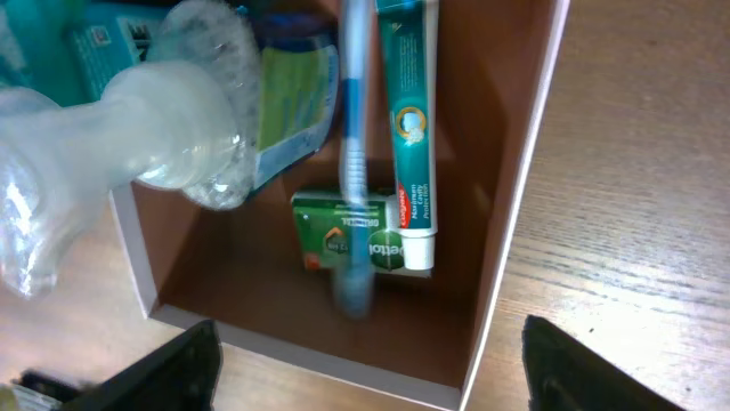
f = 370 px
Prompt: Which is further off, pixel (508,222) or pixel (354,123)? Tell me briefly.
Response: pixel (354,123)

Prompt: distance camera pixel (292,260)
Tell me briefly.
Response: Close to 28.3 cm.

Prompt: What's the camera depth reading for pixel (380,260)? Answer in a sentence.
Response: It's roughly 23.0 cm from the lens.

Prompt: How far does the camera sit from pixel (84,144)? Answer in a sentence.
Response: The camera is 9.2 cm from pixel (84,144).

